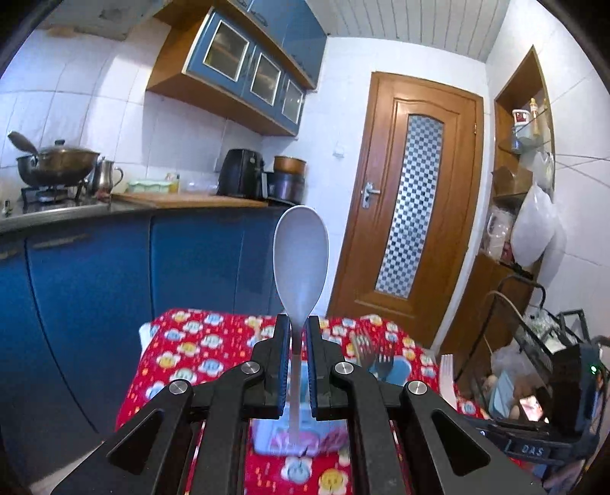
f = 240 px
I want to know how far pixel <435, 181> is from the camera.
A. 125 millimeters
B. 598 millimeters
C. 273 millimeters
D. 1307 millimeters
D

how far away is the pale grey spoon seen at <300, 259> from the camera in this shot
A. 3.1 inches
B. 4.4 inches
B

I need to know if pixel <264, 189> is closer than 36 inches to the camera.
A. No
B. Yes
A

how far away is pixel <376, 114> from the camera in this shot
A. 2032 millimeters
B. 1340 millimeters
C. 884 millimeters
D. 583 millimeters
B

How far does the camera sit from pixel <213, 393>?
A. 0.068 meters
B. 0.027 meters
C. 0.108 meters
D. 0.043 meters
A

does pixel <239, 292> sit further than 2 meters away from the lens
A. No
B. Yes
A

